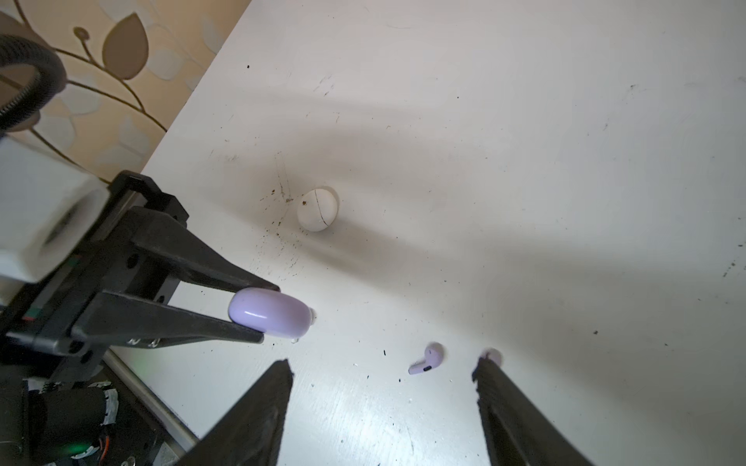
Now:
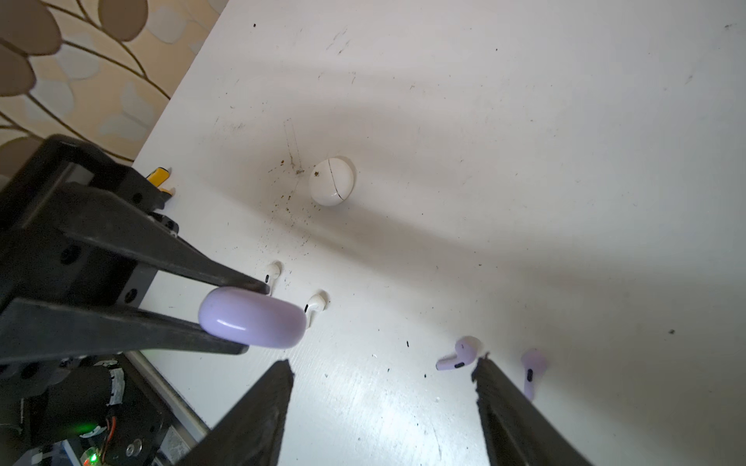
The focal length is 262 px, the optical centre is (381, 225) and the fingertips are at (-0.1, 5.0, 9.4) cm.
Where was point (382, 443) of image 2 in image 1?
[362, 443]
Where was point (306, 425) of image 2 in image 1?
[294, 432]
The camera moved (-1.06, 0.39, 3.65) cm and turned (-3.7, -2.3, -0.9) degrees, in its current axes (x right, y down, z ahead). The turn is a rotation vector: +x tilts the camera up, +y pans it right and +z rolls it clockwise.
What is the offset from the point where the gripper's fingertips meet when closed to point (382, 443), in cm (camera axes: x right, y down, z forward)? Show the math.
In image 1: (362, 443)
Lens distortion: small
Corrected for the turn = (362, 443) rotated by (3.7, 2.3, 0.9) degrees = (370, 415)
Shift in y = 415 - 443 = -28 px
Pixels from centre = 415 - 225 = 190 px
Depth = (focal length * move down - pixels from centre * move ahead) / shift = (262 * 0.39 - 190 * 3.65) / (-28) = (102.18 - 693.5) / (-28) = -591.32 / (-28) = 21.1 cm
Right of the camera ~ 0.0 cm
Down from the camera ~ 16.5 cm
Offset = (right, down, depth) - fingertips = (0.0, 16.5, 21.1) - (-0.1, 5.0, 9.4) = (0.1, 11.5, 11.7) cm
Between the fingers? no
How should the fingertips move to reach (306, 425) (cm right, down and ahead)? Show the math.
In image 1: (294, 432)
Lens distortion: small
Corrected for the turn = (294, 432) rotated by (3.7, 2.3, 0.9) degrees = (306, 402)
Shift in y = 402 - 425 = -23 px
Pixels from centre = 402 - 225 = 177 px
Depth = (focal length * move down - pixels from centre * move ahead) / shift = (262 * 0.39 - 177 * 3.65) / (-23) = (102.18 - 646.05) / (-23) = -543.87 / (-23) = 23.6 cm
Right of the camera ~ -6.9 cm
Down from the camera ~ 16.9 cm
Offset = (right, down, depth) - fingertips = (-6.9, 16.9, 23.6) - (-0.1, 5.0, 9.4) = (-6.8, 11.9, 14.2) cm
Between the fingers? no
